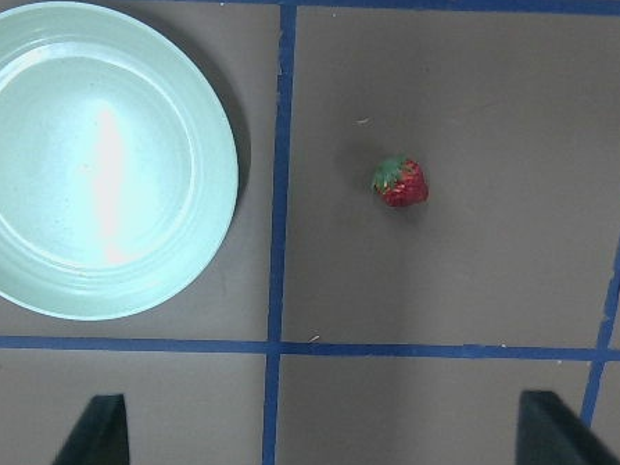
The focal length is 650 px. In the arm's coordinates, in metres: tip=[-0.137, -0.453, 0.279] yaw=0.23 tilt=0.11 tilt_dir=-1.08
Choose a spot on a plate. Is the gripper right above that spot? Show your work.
Plate: pixel (76, 172)
Going straight down, the gripper lands at: (289, 176)
Offset right in the image ≈ -0.137 m
Offset up in the image ≈ 0.007 m
Image right, in the arm's axes = (cos(yaw), sin(yaw)) = (cos(0.23), sin(0.23)) = (0.974, 0.228)
Image up, in the arm's axes = (-sin(yaw), cos(yaw)) = (-0.228, 0.974)
Move = offset right × image right + offset up × image up = -0.137 × (0.974, 0.228) + 0.007 × (-0.228, 0.974) = (-0.135, -0.024) m
Goal = tip + move = (-0.137, -0.453) + (-0.135, -0.024) = (-0.272, -0.477) m
Length of the move = √((-0.135)² + (-0.024)²) = 0.137 m
Lined up (within 0.02 m)? 0.137 ≥ 0.02, so no
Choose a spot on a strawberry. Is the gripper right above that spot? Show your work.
Strawberry: pixel (400, 183)
Going straight down, the gripper lands at: (289, 176)
Offset right in the image ≈ 0.070 m
Offset up in the image ≈ -0.001 m
Image right, in the arm's axes = (cos(yaw), sin(yaw)) = (cos(0.23), sin(0.23)) = (0.974, 0.228)
Image up, in the arm's axes = (-sin(yaw), cos(yaw)) = (-0.228, 0.974)
Move = offset right × image right + offset up × image up = 0.070 × (0.974, 0.228) + (-0.001) × (-0.228, 0.974) = (0.068, 0.015) m
Goal = tip + move = (-0.137, -0.453) + (0.068, 0.015) = (-0.069, -0.438) m
Length of the move = √(0.068² + 0.015²) = 0.070 m
Lined up (within 0.02 m)? 0.070 ≥ 0.02, so no
